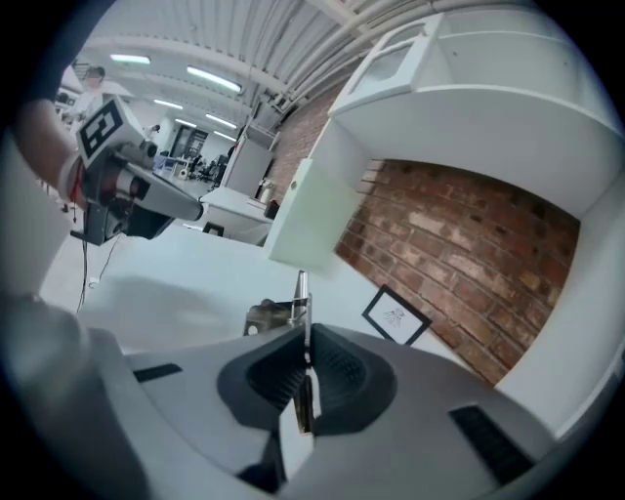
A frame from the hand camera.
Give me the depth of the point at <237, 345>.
66 mm.

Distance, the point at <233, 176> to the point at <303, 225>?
2163 mm.

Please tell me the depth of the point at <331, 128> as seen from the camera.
402 mm.

